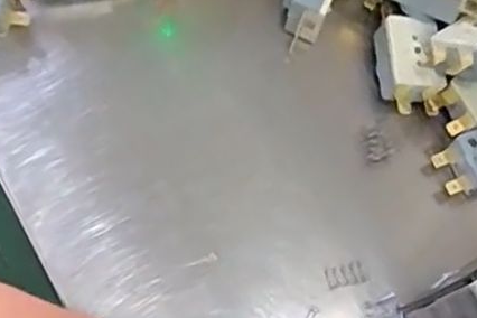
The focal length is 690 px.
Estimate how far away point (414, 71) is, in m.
0.32
